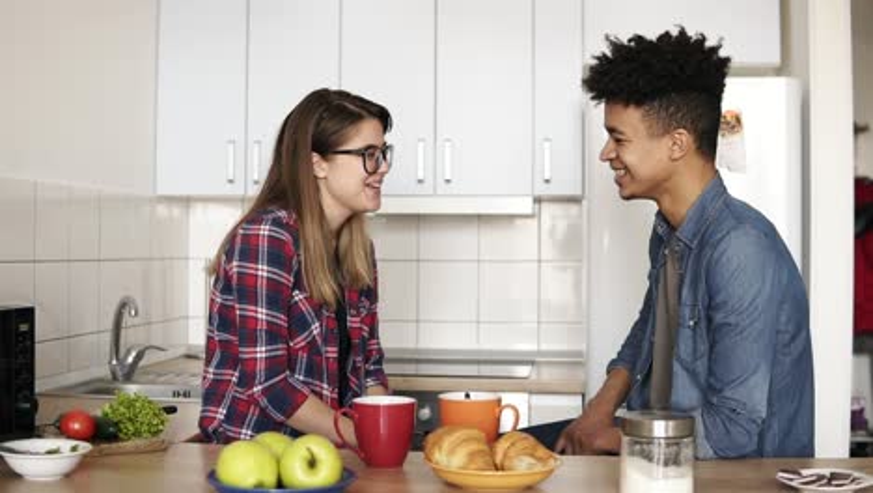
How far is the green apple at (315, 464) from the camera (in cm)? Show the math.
Opposite edges: (278, 463), (343, 463)
Actual size ≈ 8.6 cm
Size in pixels = 343 - 278 = 65 px
Focal length ≈ 1110 px
Distance = focal length * actual size / size in pixels = 1110 * 8.6 / 65 = 146.9 cm
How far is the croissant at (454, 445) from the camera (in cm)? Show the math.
Opposite edges: (424, 446), (492, 449)
Actual size ≈ 9.6 cm
Size in pixels = sqrt((492 - 424)^2 + (449 - 446)^2) = 68 px
Distance = focal length * actual size / size in pixels = 1110 * 9.6 / 68 = 156.7 cm
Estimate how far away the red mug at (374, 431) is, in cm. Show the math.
Opposite edges: (340, 413), (416, 413)
Actual size ≈ 11.4 cm
Size in pixels = 416 - 340 = 76 px
Distance = focal length * actual size / size in pixels = 1110 * 11.4 / 76 = 166.5 cm
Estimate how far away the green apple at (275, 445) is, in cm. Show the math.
Opposite edges: (255, 436), (281, 456)
Actual size ≈ 4.6 cm
Size in pixels = sqrt((281 - 255)^2 + (456 - 436)^2) = 33 px
Distance = focal length * actual size / size in pixels = 1110 * 4.6 / 33 = 154.7 cm
